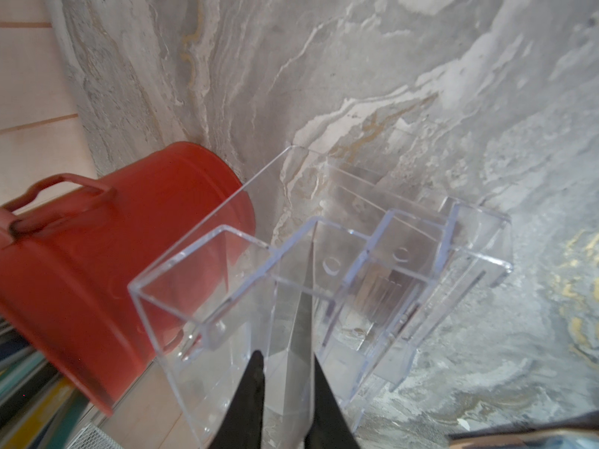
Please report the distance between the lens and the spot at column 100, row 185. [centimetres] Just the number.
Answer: 10.5
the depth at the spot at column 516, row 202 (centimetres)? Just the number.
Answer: 10.7
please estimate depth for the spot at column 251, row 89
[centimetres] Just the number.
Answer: 12.6
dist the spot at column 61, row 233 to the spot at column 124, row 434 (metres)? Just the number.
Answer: 0.640
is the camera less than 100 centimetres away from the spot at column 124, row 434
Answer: Yes
